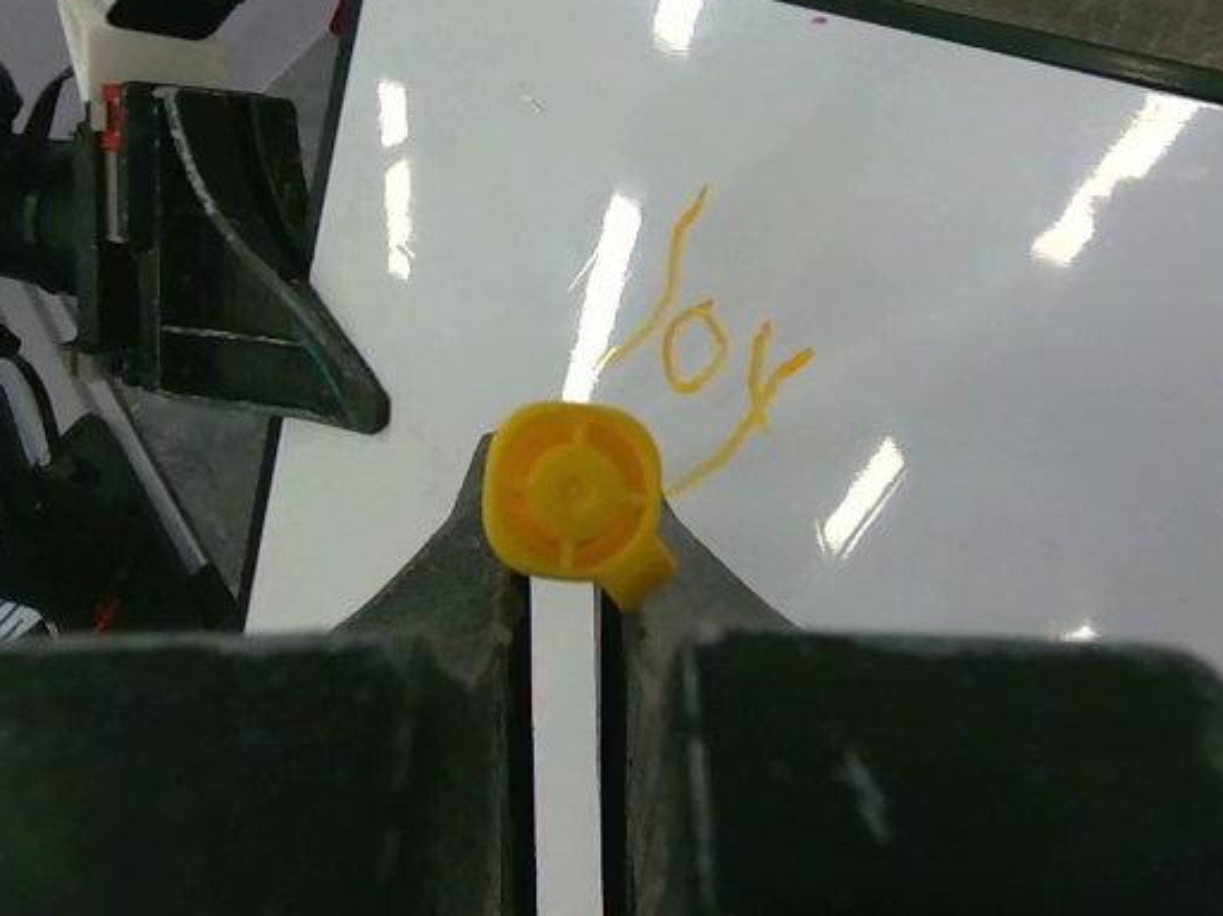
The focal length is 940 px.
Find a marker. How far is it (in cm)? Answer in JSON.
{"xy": [575, 492], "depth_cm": 8.1}
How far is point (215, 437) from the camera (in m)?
0.506
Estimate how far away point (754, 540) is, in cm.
23.0
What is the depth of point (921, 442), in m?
0.207
